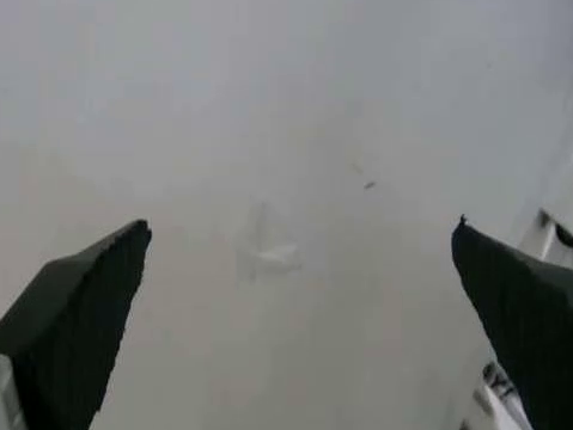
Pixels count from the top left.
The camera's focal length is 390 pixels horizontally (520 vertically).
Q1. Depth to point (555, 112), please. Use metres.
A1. I'd estimate 0.426 meters.

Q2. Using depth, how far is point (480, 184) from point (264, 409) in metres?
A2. Around 0.309 meters, point to point.

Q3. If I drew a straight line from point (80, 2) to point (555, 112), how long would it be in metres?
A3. Somewhere around 0.515 meters.

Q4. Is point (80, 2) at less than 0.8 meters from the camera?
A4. Yes.

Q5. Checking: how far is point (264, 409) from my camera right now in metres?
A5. 0.457 meters.

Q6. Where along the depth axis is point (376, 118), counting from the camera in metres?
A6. Somewhere near 0.428 meters.

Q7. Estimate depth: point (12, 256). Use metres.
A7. About 0.442 meters.

